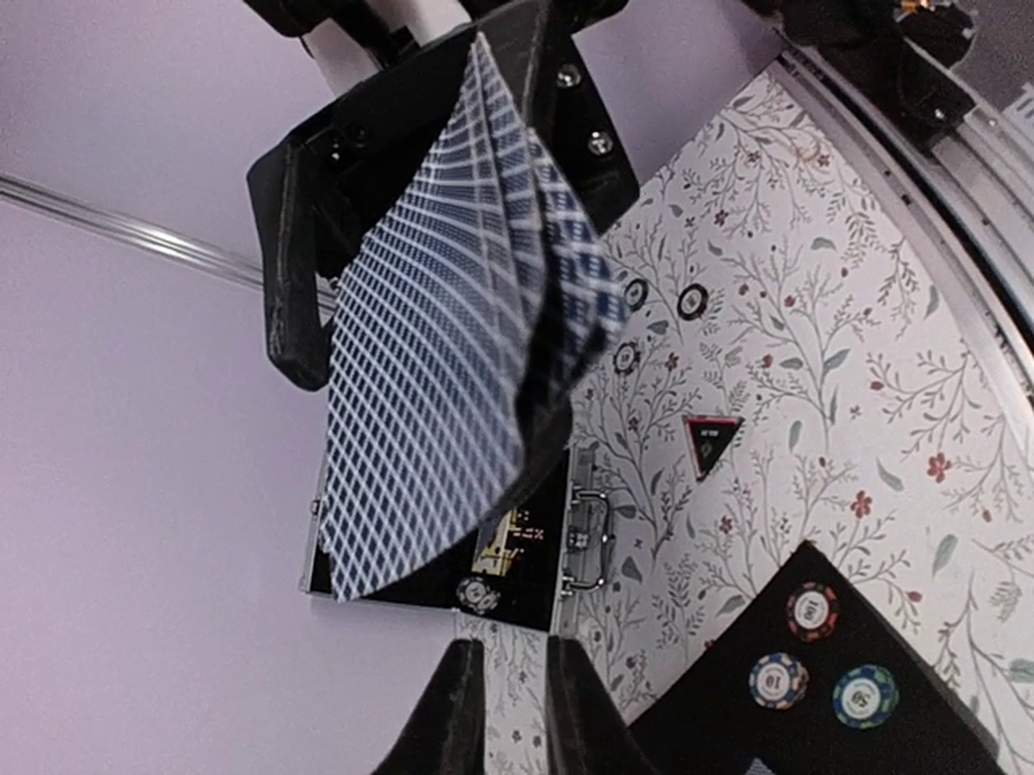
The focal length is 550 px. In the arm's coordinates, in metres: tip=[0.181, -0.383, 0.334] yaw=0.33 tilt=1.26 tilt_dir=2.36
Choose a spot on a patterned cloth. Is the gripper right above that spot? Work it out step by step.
Patterned cloth: pixel (479, 299)
Going straight down, the gripper lands at: (937, 627)
Error right in the image ~ 0.040 m (measured in the arm's xy plane; from this camera angle, the point appears left of the landing spot)
Error up in the image ~ 0.040 m
Image right, in the arm's axes = (cos(yaw), sin(yaw)) = (cos(0.33), sin(0.33)) = (0.946, 0.324)
Image up, in the arm's axes = (-sin(yaw), cos(yaw)) = (-0.324, 0.946)
Move = error right * image right + error up * image up = 0.040 * (0.946, 0.324) + 0.040 * (-0.324, 0.946) = (0.025, 0.051) m
Goal = tip + move = (0.181, -0.383) + (0.025, 0.051) = (0.206, -0.332) m
Distance to move = sqrt(0.025**2 + 0.051**2) = 0.057 m
Lined up (within 0.02 m)? 0.057 >= 0.02, so no
